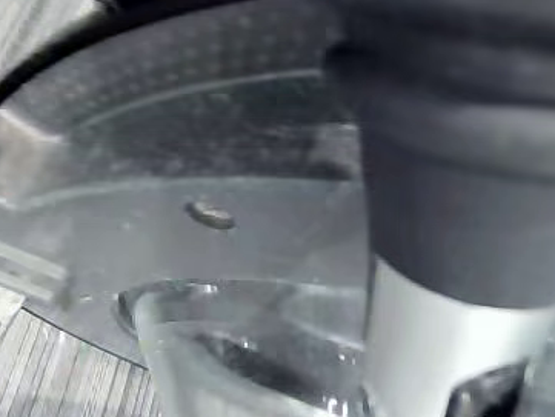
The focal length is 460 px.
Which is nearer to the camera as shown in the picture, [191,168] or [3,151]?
[191,168]

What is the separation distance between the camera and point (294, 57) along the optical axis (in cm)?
7.4

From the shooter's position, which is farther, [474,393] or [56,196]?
[56,196]

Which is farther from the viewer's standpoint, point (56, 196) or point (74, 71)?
point (56, 196)

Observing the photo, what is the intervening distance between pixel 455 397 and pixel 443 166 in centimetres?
4.7

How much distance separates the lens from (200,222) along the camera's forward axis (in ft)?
0.356

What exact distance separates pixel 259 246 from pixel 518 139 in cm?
7.0

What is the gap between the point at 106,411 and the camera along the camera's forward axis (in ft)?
1.798

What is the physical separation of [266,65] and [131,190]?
0.227 feet

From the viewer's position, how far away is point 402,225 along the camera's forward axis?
64mm

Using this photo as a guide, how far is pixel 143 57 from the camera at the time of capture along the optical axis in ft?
0.276

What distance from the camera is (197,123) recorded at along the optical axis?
92 mm

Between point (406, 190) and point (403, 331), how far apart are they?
0.028 m

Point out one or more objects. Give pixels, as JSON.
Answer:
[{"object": "clear door glass", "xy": [246, 385]}]

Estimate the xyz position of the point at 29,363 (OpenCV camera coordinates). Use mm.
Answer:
(-273, 170, 534)

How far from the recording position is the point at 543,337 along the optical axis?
76 mm

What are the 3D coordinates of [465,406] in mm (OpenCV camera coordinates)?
(33, 34, 82)

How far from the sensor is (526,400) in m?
0.088
